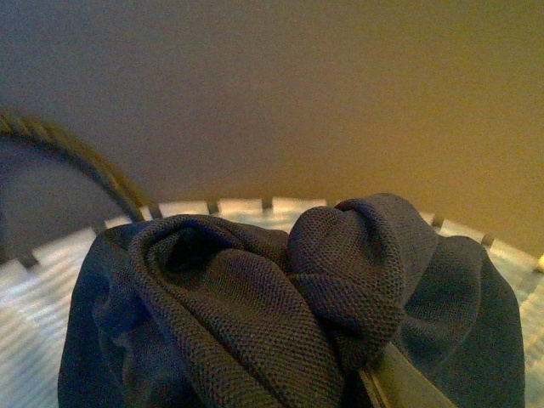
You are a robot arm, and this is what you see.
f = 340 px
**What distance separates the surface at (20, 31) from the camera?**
0.184 m.

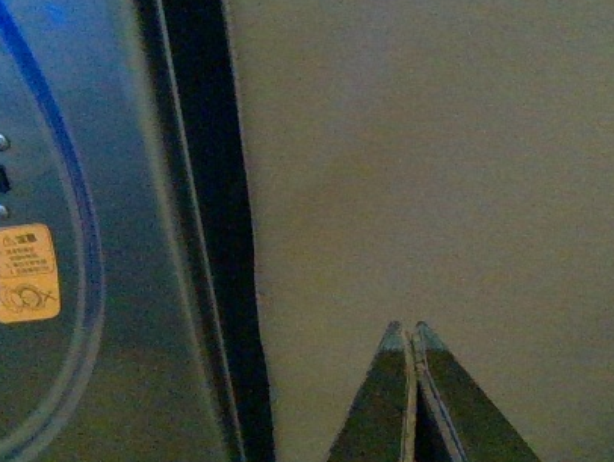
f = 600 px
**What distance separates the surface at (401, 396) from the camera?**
0.081 m.

